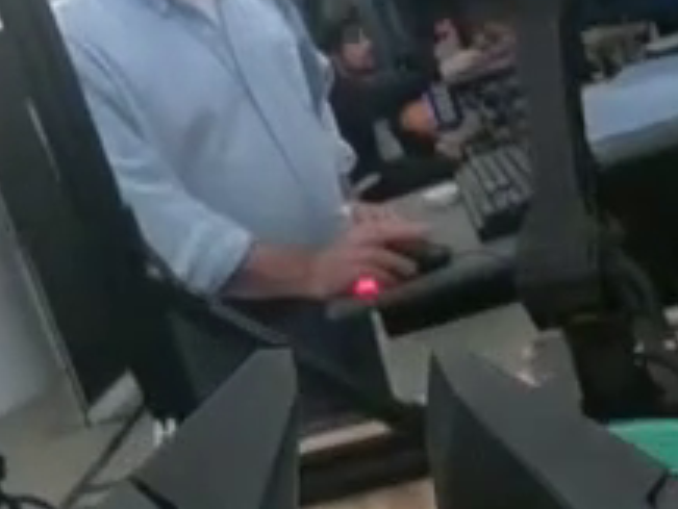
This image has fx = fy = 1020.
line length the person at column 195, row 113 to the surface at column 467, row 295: 442 mm.
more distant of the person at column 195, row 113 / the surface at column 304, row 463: The person at column 195, row 113.
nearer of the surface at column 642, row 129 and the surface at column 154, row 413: The surface at column 154, row 413.
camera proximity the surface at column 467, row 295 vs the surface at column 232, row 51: The surface at column 467, row 295.
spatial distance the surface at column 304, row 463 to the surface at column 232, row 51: 660 mm.
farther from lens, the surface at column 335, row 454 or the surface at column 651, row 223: The surface at column 651, row 223.
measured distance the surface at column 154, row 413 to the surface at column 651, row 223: 591 mm.
